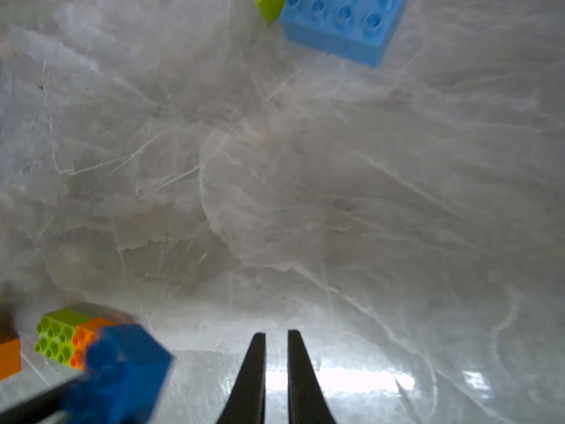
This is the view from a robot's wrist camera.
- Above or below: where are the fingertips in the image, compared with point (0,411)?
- In the image, the fingertips are above point (0,411).
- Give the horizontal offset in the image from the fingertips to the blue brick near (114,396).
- 2.3 inches to the left or so.
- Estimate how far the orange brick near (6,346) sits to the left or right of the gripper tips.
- 10.8 inches to the left, roughly.
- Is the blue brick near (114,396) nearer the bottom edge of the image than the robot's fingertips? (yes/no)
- Yes.
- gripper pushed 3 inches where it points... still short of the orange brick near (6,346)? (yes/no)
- yes
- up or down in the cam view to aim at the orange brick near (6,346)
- Move the hand down.
